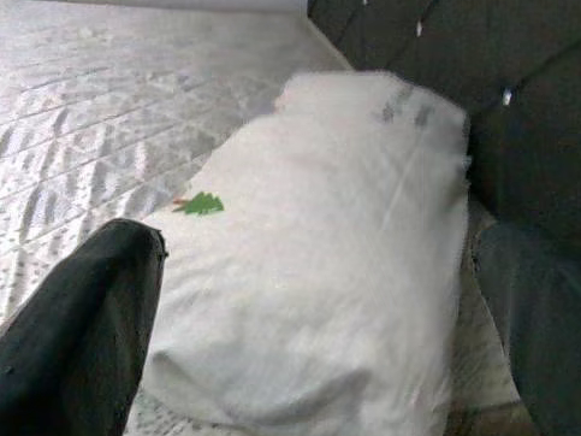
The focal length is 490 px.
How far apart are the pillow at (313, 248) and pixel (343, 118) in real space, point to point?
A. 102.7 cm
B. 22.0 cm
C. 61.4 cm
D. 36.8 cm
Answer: B
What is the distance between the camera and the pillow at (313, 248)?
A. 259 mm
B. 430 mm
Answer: B
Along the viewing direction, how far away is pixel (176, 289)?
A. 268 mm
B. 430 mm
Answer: B
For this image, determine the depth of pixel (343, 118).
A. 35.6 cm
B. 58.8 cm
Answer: B
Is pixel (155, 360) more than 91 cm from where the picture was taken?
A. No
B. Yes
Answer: A
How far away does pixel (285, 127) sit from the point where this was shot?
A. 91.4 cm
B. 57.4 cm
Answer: B
